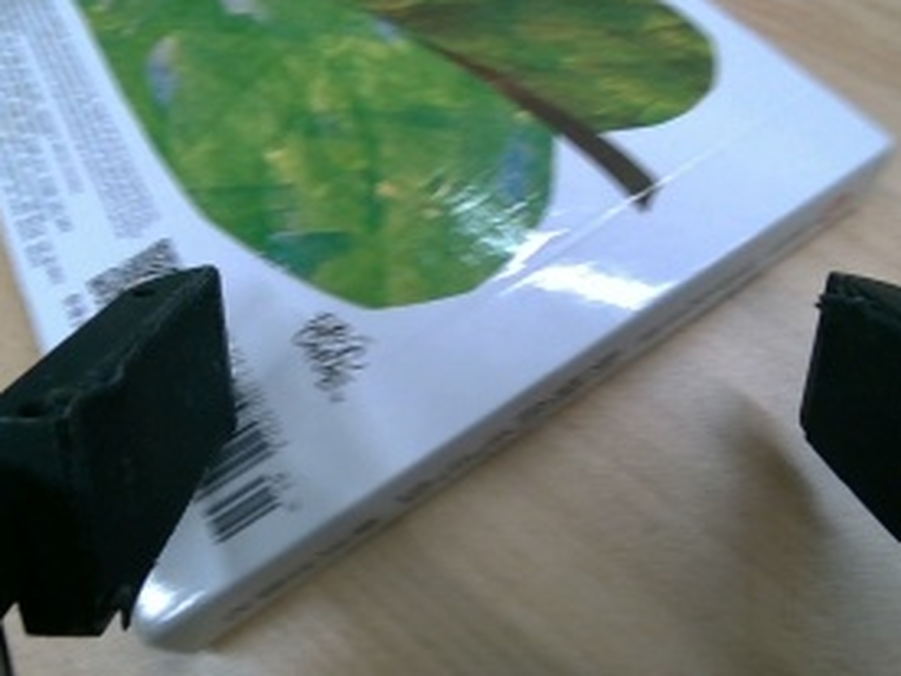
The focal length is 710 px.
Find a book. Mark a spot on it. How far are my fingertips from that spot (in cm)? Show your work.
Where the fingertips would meet: pixel (512, 325), depth ≈ 11.2 cm
Book: pixel (393, 99), depth ≈ 12.9 cm
Forward = object depth − fingertip depth = 12.9 − 11.2 = 1.7 cm
Right of the fingertips ≈ -2.0 cm
Down from the fingertips ≈ -4.0 cm
Distance = √(forward² + right² + down²) = √(1.7² + (-2.0)² + (-4.0)²) = 4.8 cm
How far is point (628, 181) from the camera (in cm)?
11.6
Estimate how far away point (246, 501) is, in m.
0.090
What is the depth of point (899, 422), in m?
0.075
